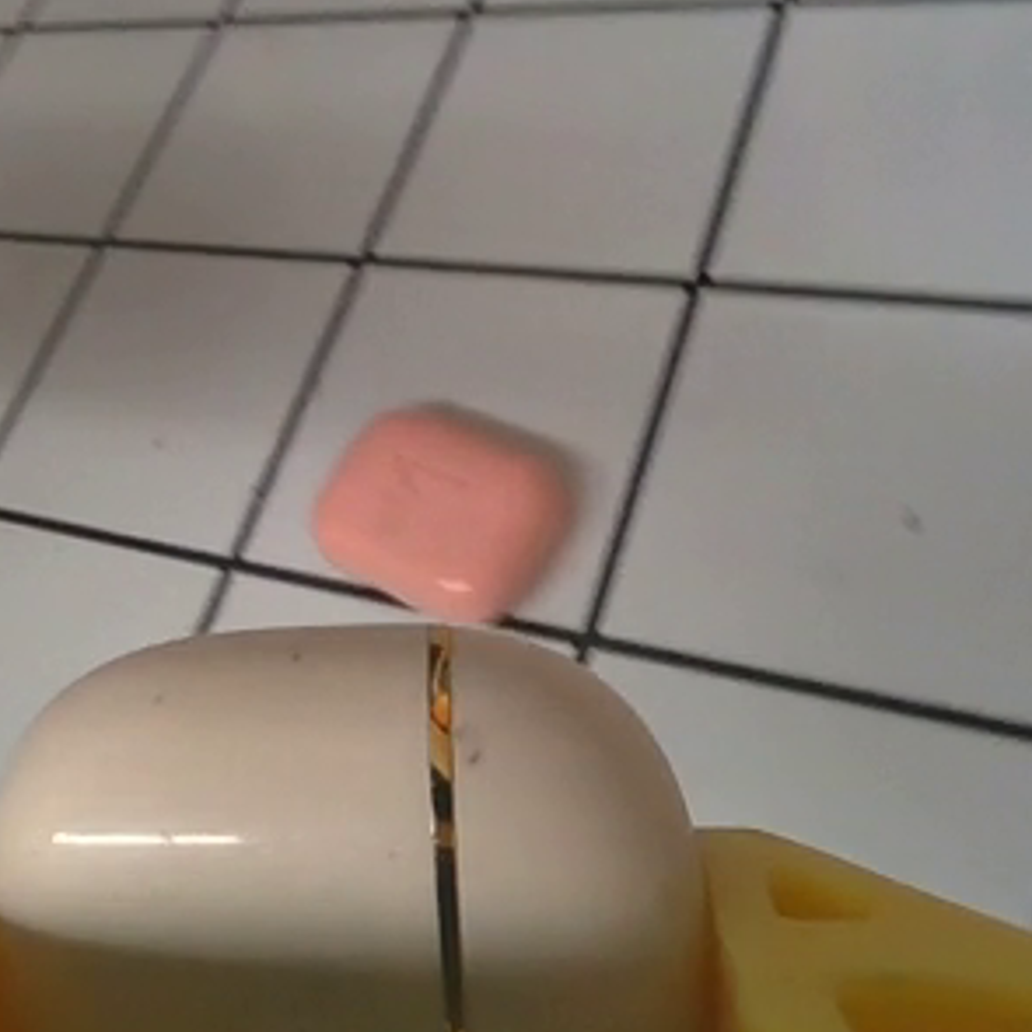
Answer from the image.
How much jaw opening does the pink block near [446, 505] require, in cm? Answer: around 5.8 centimetres
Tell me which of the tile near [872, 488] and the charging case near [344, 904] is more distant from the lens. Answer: the tile
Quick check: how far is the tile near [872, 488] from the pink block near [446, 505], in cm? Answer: around 9.5 centimetres
